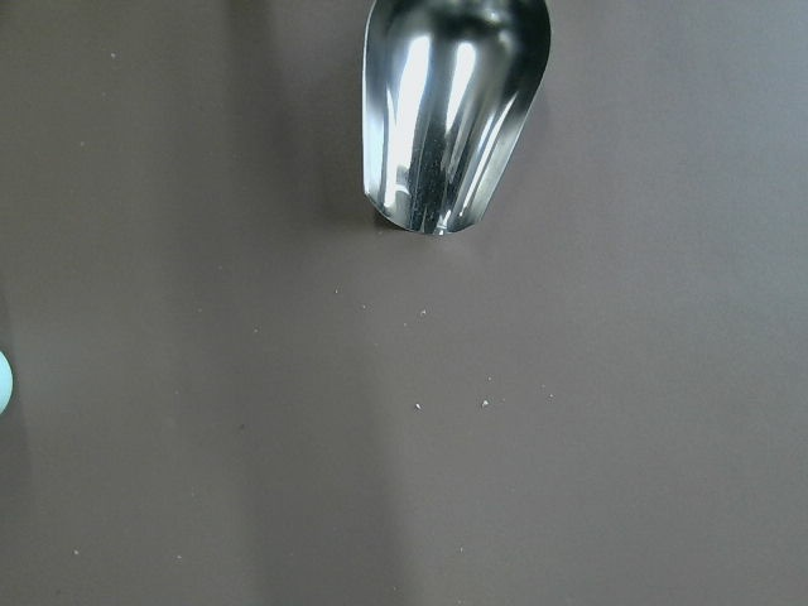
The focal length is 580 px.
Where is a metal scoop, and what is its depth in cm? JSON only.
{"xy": [452, 66], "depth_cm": 31.7}
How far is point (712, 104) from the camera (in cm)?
33.0
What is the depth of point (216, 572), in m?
0.35
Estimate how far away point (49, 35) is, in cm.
35.7
